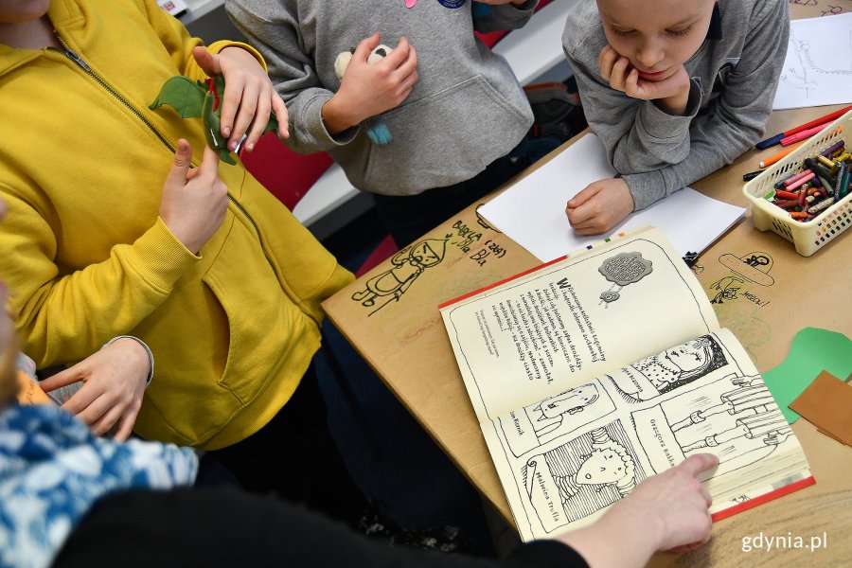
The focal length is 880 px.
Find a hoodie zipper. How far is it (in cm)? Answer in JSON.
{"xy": [161, 137], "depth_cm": 87.1}
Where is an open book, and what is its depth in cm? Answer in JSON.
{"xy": [614, 386], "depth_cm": 79.9}
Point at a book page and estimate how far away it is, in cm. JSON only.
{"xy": [645, 437], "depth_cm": 76.9}
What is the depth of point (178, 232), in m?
0.83
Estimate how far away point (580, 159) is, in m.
1.04
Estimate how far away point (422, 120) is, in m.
1.02
